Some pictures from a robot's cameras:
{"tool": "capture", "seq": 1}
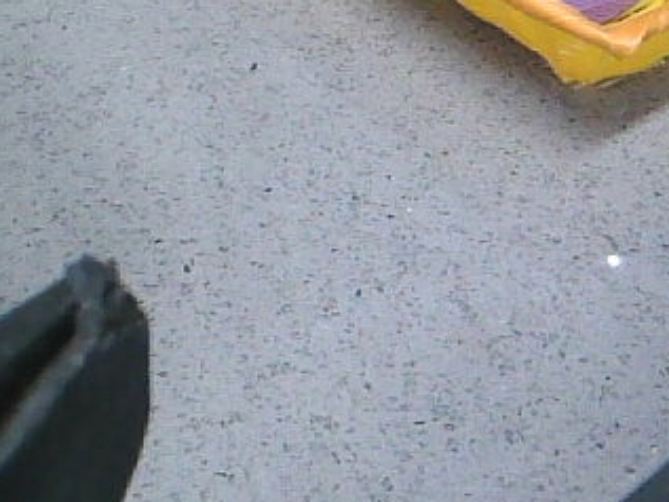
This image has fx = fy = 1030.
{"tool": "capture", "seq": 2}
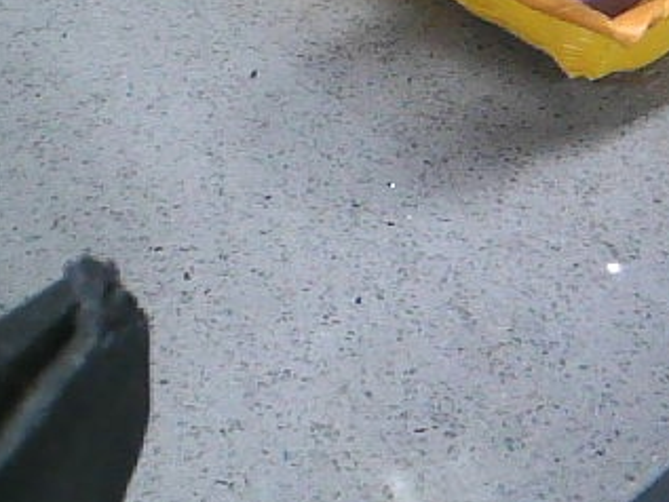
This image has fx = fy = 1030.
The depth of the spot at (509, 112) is forty-four centimetres.
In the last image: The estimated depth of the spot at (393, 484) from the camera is thirty-three centimetres.
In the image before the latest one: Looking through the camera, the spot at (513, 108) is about forty-four centimetres away.
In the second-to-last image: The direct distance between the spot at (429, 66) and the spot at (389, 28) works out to three centimetres.
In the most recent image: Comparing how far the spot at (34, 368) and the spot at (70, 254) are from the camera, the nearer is the spot at (34, 368).
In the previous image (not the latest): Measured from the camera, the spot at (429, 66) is forty-six centimetres away.
